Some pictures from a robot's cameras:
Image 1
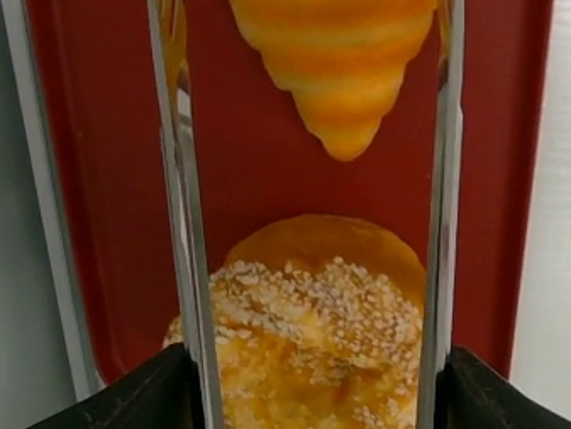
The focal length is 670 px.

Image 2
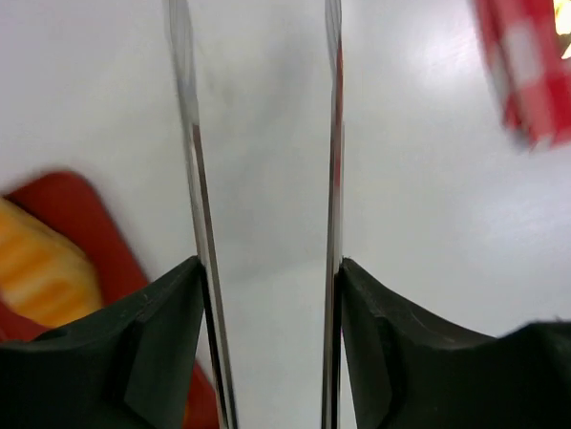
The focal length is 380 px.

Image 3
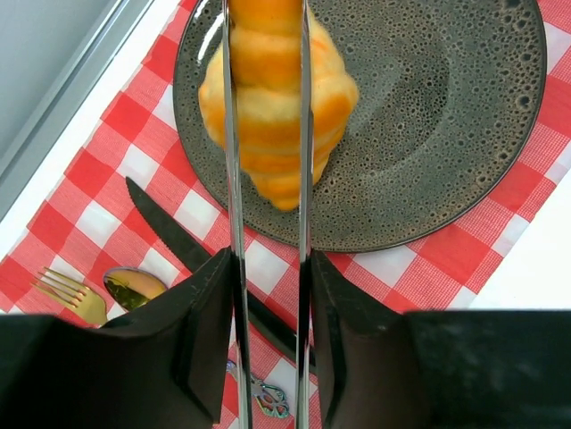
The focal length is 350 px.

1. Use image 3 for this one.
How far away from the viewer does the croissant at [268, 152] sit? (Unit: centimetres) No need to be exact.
Approximately 18 cm.
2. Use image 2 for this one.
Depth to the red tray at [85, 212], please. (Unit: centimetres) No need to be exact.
Its depth is about 31 cm.
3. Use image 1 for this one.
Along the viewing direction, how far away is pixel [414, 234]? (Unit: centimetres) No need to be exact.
About 32 cm from the camera.
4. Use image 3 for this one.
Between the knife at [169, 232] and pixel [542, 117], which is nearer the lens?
Should be pixel [542, 117].
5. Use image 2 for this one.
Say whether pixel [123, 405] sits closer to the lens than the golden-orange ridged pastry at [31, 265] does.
Yes
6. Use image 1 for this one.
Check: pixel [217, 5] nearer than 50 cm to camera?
Yes
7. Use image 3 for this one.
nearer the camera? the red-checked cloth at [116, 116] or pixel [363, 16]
Looks like pixel [363, 16].
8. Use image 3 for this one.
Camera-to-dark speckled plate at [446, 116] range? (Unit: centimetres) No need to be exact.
It's about 23 cm away.
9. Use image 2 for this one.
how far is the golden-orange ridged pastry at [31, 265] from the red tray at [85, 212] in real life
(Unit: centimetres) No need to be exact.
approx 6 cm
